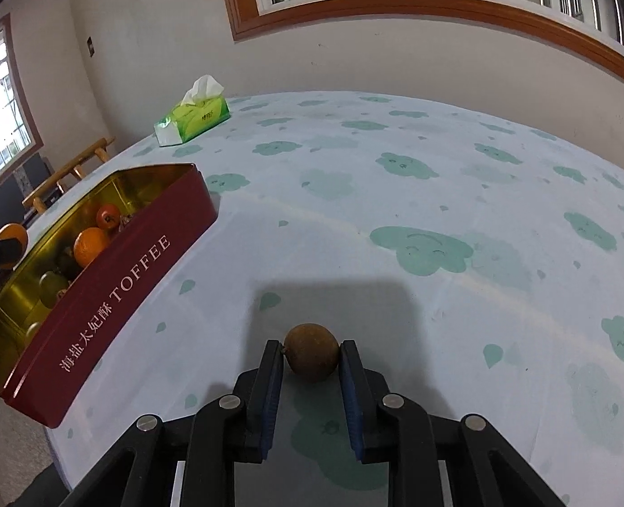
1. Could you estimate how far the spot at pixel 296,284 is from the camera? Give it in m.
0.162 metres
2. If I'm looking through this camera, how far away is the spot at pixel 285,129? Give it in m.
0.384 metres
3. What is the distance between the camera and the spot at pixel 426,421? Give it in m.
0.062 metres
